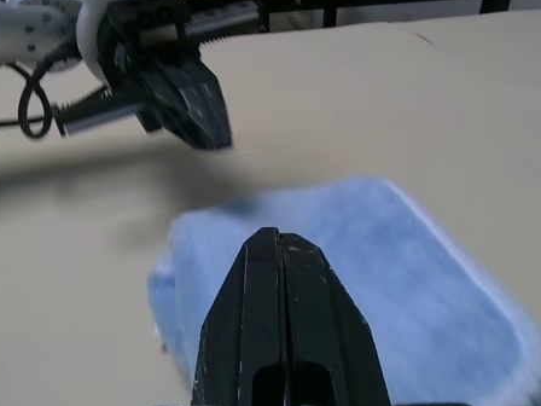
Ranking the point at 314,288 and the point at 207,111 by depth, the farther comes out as the point at 207,111.
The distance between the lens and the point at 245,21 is 0.293 metres.
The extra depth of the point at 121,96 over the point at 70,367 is 0.067 metres.
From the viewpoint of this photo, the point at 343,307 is 0.100 metres away.
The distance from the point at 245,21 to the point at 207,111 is 0.086 metres.
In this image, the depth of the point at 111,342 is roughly 0.215 metres.
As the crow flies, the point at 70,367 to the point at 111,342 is 0.021 metres.
